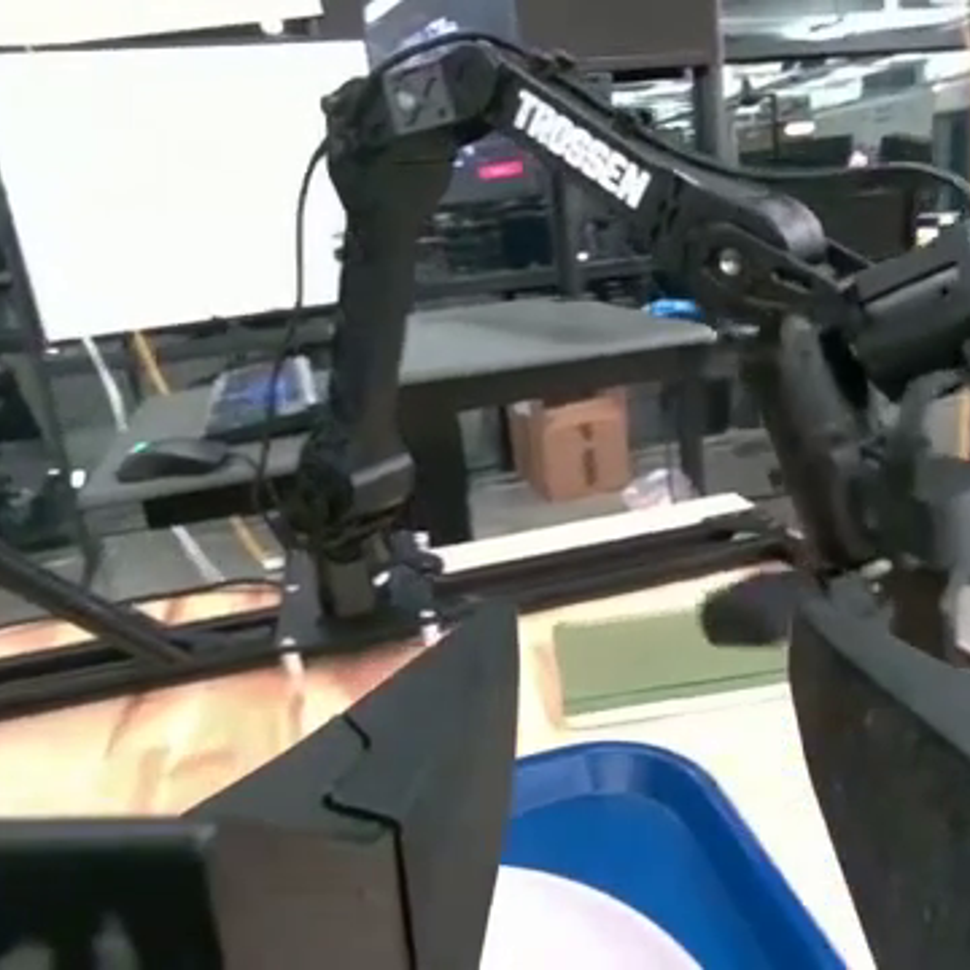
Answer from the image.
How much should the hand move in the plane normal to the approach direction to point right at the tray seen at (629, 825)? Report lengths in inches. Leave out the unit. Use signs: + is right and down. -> (0.5, 10.9)
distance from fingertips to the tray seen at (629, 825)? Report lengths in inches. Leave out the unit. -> 15.3
